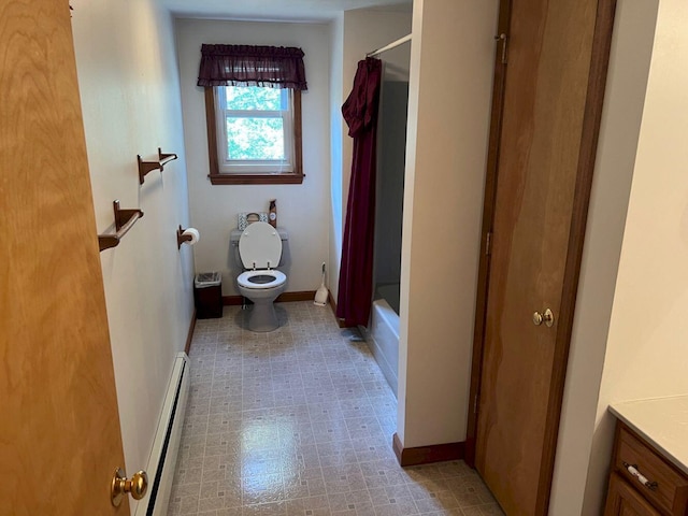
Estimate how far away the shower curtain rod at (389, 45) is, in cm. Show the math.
Edges: (366, 56), (412, 35)
Actual size parallel to the image plane ≈ 30.2 cm
Size in pixels = √((412 − 366)² + (56 − 35)²) = 51 px
Focal length ≈ 480 px
Distance = focal length × actual size / size in pixels = 480 × 30.2 / 51 = 284.2 cm
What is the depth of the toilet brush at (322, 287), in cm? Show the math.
Edges: (325, 263), (315, 305)
Actual size parallel to the image plane ≈ 38.2 cm
Size in pixels = √((325 − 315)² + (305 − 263)²) = 43 px
Distance = focal length × actual size / size in pixels = 480 × 38.2 / 43 = 426.4 cm
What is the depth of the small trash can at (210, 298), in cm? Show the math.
Edges: (206, 272), (209, 318)
Actual size parallel to the image plane ≈ 38.3 cm
Size in pixels = √((209 − 206)² + (318 − 272)²) = 46 px
Distance = focal length × actual size / size in pixels = 480 × 38.3 / 46 = 399.7 cm
